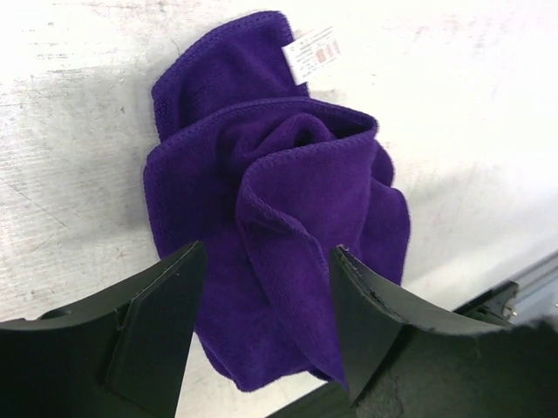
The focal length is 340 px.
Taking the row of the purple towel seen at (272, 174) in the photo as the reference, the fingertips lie below it.
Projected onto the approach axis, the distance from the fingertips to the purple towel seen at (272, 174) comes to 46 millimetres.
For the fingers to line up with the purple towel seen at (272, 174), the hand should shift 2 millimetres to the right.
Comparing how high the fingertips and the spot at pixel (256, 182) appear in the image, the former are lower.
